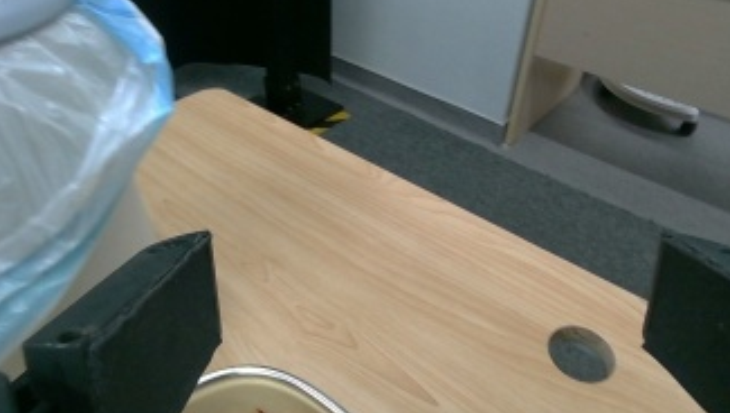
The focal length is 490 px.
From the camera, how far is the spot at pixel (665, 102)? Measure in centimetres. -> ~169.5 centimetres.
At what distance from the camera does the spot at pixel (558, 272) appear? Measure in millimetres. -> ~417 millimetres.
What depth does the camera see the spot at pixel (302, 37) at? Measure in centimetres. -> ~163.5 centimetres.
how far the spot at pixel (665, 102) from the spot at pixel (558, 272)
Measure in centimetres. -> ~162.7 centimetres.
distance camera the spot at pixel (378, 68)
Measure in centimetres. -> ~185.2 centimetres.
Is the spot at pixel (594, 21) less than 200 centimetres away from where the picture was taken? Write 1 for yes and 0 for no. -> 1
